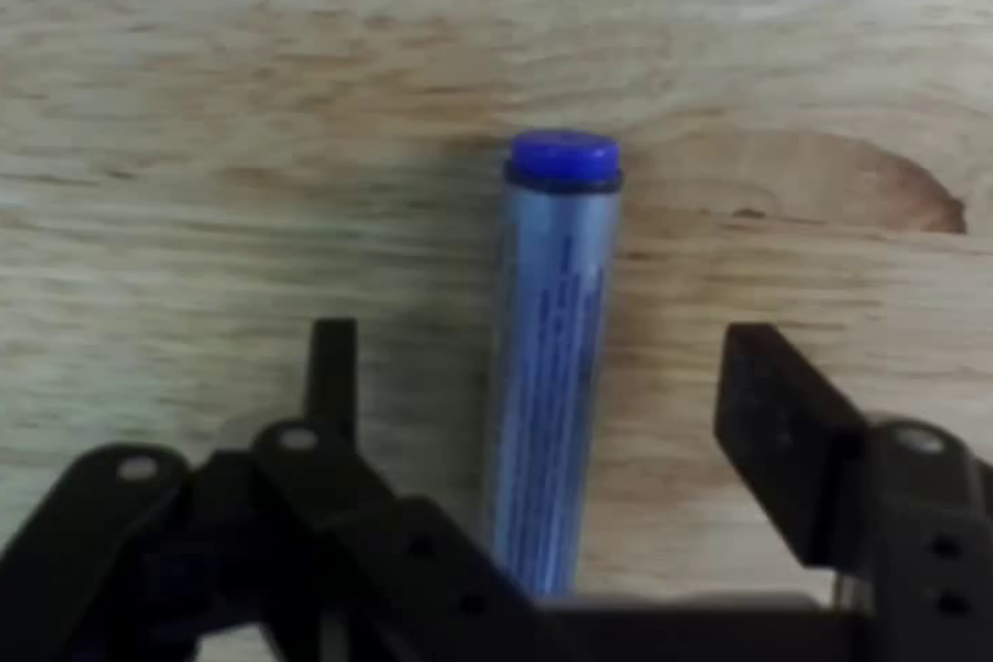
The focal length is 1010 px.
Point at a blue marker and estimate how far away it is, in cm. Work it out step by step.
Position in the image: (562, 168)
Edges: (493, 359), (595, 366)
Size in the image = √((595 - 493)² + (366 - 359)²) = 102 px
Actual size ≈ 1.7 cm
Depth = focal length · actual size / size in the image = 1010 · 1.7 / 102 = 16.8 cm
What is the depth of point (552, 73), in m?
0.166
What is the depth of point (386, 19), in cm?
16.3
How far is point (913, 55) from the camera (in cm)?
16.5
